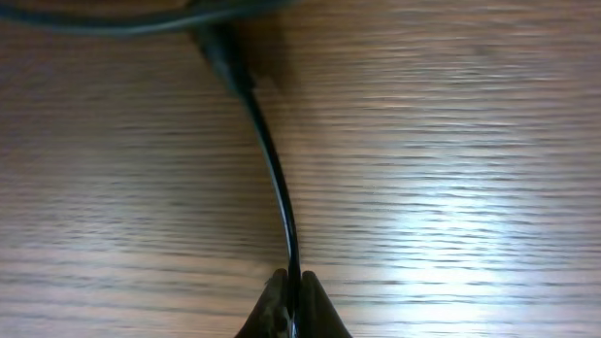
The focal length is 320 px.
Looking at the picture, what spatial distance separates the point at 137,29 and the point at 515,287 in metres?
0.13

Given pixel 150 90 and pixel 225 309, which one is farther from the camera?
pixel 225 309

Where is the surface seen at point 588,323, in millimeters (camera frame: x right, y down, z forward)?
(98, 53, 107)

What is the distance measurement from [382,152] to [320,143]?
1.6cm

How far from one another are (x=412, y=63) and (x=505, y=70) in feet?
0.07

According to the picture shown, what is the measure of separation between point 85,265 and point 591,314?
0.17 meters

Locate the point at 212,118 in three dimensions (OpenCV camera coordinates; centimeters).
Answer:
(-2.3, -1.3, 8.3)

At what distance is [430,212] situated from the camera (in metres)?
0.09

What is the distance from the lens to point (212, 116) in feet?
0.27

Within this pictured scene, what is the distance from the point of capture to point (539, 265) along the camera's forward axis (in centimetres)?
9.8

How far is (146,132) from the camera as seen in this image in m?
0.09

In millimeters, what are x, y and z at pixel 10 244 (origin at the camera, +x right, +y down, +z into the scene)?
(-100, 26, 107)

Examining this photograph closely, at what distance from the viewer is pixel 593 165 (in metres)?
0.08

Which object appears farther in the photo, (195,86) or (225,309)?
(225,309)

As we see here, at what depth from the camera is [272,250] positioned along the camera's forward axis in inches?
3.97

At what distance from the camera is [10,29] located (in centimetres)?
7.6

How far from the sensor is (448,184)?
0.286 feet

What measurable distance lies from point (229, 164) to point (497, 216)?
0.257ft

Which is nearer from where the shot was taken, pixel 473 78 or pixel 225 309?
pixel 473 78

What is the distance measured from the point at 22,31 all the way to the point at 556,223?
151mm

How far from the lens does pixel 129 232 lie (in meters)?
0.10
